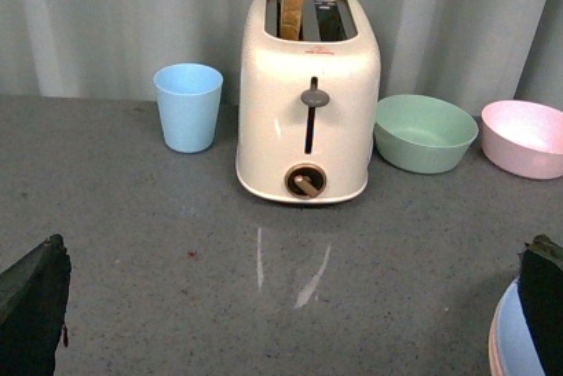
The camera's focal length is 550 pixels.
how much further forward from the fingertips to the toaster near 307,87 About 0.36 m along the axis.
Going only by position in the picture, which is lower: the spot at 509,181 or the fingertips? The fingertips are lower in the picture.
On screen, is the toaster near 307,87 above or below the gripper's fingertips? The toaster near 307,87 appears above the gripper's fingertips in the frame.
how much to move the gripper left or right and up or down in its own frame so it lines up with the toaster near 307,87 Move 0.05 m right and 0.13 m down.
